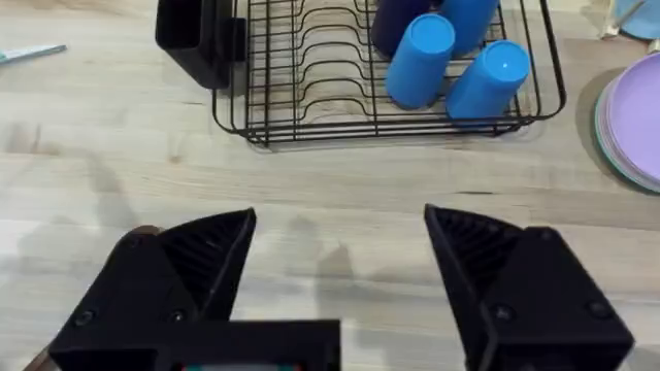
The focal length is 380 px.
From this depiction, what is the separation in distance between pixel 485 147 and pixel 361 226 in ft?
0.651

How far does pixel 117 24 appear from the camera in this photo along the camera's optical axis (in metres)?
0.572

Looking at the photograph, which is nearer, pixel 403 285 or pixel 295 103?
pixel 403 285

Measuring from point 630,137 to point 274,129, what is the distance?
458mm

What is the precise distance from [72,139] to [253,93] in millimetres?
259

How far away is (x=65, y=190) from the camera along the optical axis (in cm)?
50.6

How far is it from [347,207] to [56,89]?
1.493 ft

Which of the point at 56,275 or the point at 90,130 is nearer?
the point at 56,275

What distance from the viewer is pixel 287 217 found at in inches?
19.29

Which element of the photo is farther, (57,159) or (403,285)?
(57,159)

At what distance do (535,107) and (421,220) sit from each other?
0.229 metres

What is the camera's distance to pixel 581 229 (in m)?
0.478

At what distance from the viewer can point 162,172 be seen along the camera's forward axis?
509 mm

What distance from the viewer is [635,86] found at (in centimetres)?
49.6

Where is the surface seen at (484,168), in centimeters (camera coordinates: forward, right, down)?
(50.1, 19.9, -1.6)

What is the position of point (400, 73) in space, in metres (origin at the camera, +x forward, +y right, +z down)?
(0.457, 0.080, -0.129)

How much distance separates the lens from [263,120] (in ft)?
1.719

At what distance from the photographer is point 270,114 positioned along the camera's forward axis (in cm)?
52.5

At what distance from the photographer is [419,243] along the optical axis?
1.566 ft

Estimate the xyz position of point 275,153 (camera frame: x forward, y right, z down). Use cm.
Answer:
(51.3, -8.0, -3.7)

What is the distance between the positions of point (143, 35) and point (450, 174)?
491 mm
